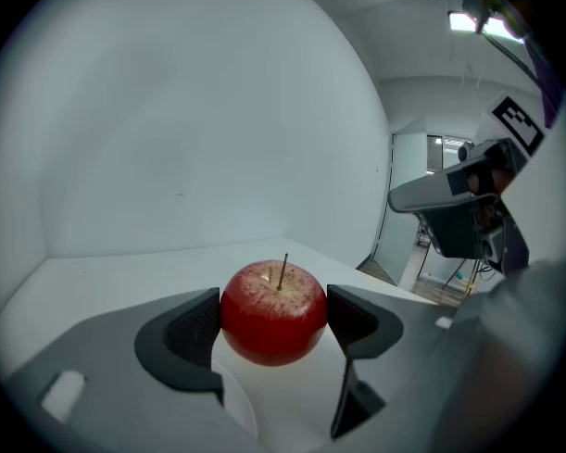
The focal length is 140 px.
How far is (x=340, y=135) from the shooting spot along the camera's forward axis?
73.0 cm

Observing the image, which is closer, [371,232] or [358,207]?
[358,207]

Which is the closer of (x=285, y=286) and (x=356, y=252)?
(x=285, y=286)

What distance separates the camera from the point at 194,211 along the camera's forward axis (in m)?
0.344

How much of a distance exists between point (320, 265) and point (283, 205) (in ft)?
0.923

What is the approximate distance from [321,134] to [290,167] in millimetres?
290

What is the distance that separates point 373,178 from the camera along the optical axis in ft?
4.584

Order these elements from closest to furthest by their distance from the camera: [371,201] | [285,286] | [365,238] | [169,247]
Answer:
[285,286]
[169,247]
[371,201]
[365,238]

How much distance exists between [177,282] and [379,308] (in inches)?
11.94

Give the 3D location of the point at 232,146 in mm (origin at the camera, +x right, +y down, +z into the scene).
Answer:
(-147, -235, 362)

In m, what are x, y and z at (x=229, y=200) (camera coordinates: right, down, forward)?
(-0.164, -0.079, 0.405)

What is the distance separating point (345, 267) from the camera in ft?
1.334

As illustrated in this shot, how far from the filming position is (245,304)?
63 millimetres

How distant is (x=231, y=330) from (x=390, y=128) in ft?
10.310

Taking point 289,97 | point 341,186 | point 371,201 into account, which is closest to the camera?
point 289,97

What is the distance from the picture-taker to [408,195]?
106mm

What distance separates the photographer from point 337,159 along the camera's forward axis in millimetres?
767

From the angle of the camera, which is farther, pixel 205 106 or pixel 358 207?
pixel 358 207

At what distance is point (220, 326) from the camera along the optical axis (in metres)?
0.072

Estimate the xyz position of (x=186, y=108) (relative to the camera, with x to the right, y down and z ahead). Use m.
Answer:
(-0.244, -0.300, 0.244)

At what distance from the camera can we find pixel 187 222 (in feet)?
1.108

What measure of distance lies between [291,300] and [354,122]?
48.36 inches

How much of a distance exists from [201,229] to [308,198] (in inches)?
18.98
